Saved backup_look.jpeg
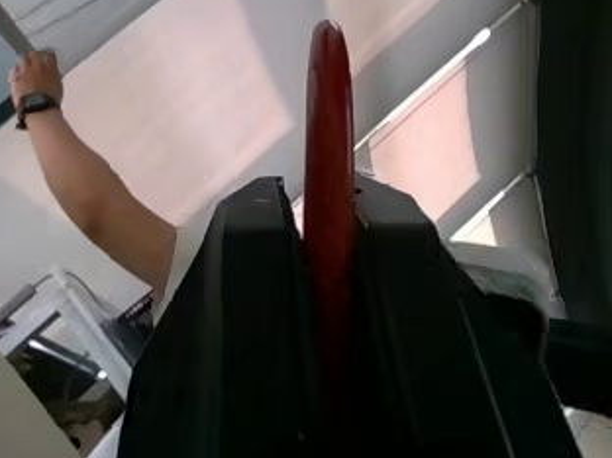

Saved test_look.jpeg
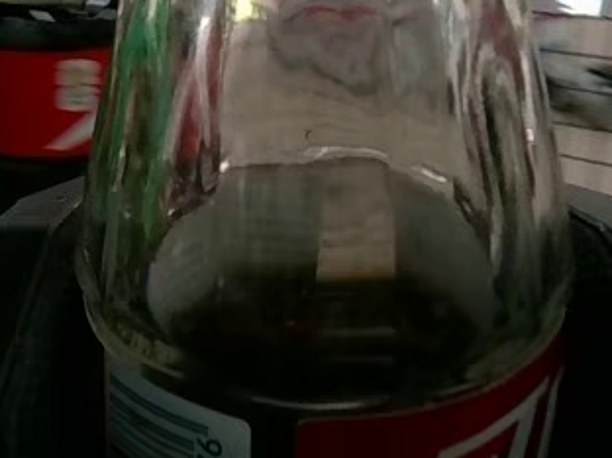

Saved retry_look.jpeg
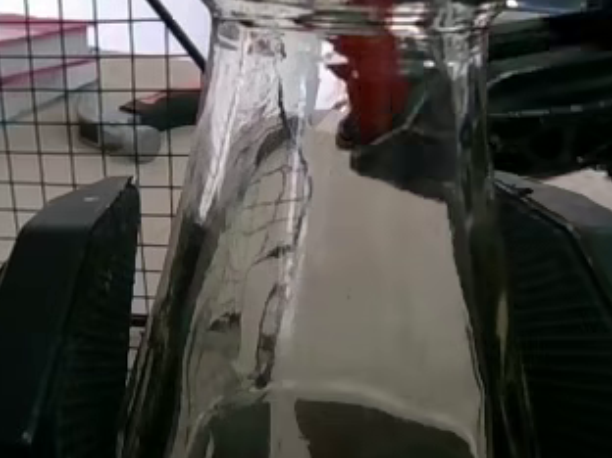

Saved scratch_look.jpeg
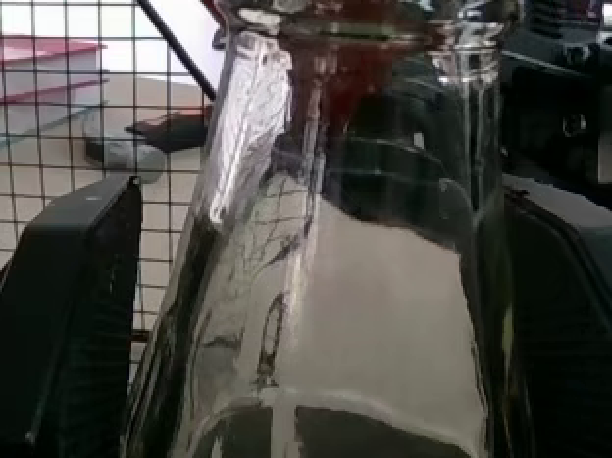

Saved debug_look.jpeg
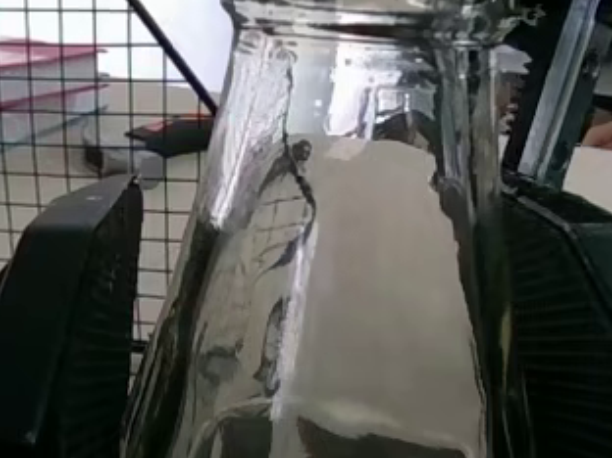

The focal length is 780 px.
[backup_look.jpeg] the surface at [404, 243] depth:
8 cm.
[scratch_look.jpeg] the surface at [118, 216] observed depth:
9 cm.
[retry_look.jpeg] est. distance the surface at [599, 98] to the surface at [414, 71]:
9 cm.
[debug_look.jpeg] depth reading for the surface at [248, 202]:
8 cm.
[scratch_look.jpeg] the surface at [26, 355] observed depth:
6 cm.
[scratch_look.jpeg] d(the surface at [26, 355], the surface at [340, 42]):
4 cm.
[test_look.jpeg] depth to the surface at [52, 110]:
21 cm.
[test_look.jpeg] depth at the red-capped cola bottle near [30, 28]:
20 cm.
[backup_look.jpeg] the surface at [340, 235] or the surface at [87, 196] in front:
The surface at [340, 235].
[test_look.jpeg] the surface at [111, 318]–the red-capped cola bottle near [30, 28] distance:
16 cm.
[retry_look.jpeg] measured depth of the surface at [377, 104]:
7 cm.
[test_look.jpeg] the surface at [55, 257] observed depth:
7 cm.
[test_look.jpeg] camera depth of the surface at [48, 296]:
7 cm.
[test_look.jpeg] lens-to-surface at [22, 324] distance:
6 cm.
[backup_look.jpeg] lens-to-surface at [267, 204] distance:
8 cm.
